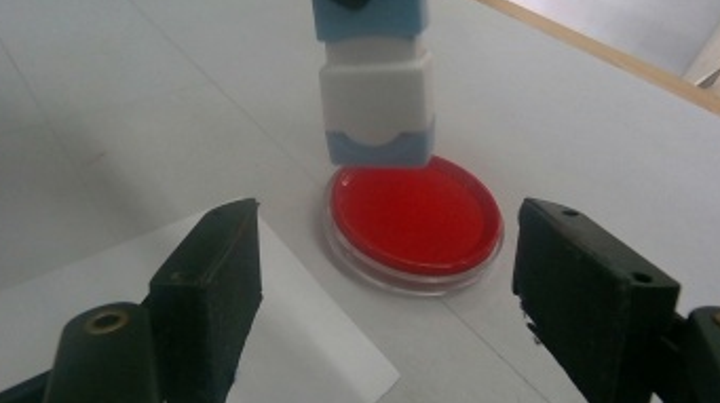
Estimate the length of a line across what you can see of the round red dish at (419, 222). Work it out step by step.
Physical size ≈ 7.3 cm
Edge pixels: (335, 237), (498, 214)
Apparent size = √((498 - 335)² + (237 - 214)²) = 165 px
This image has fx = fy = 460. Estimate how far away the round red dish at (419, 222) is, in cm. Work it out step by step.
Depth = focal length × physical size / apparent size = 460 × 7.3 / 165 = 20.4 cm
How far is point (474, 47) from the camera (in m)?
0.365
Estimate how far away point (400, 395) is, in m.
0.153
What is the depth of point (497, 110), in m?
0.297
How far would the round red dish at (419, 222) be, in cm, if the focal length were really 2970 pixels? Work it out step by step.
Depth = focal length × physical size / apparent size = 2970 × 7.3 / 165 = 131.4 cm
